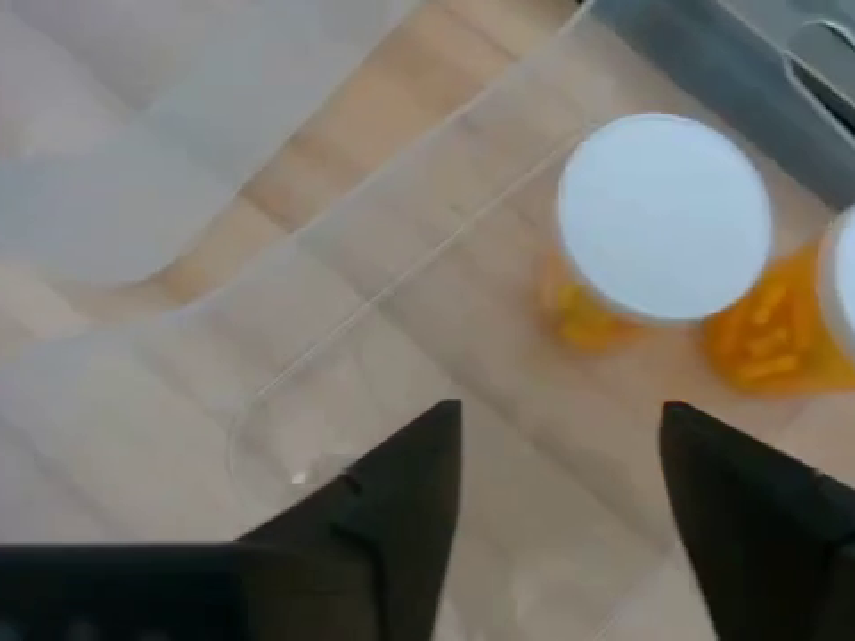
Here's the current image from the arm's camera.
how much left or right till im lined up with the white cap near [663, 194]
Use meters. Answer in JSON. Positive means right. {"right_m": 0.021}
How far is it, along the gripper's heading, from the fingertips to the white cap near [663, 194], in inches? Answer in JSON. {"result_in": 1.1}
